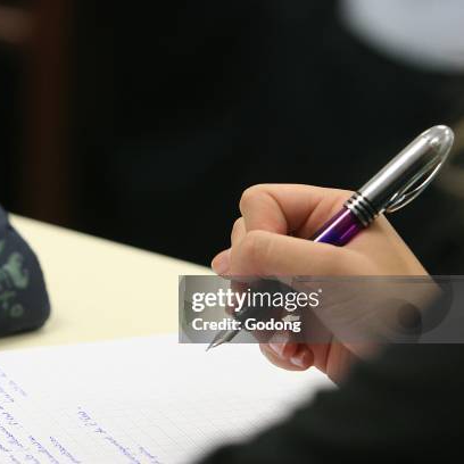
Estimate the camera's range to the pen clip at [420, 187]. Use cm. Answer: 66.6
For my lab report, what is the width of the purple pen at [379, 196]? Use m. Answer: 0.015
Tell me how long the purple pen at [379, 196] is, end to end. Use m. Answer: 0.129
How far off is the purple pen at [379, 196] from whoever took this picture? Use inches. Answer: 25.8
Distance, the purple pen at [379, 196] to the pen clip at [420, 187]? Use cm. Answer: 2.2
